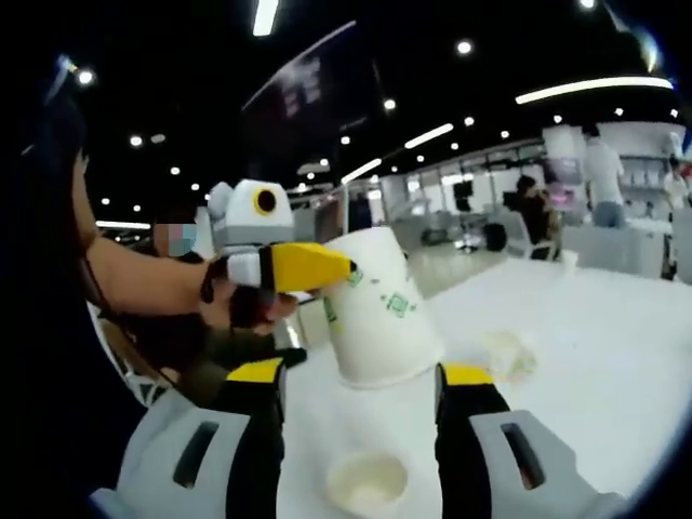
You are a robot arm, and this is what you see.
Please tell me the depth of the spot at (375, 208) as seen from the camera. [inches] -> around 230.6 in
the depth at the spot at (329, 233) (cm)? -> around 67.2 cm
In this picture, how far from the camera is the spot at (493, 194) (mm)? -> around 4602 mm
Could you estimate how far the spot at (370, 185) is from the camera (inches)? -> around 229.6 in
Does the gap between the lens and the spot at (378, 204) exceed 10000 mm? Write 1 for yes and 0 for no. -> 0
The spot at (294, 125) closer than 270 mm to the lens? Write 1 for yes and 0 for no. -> 0
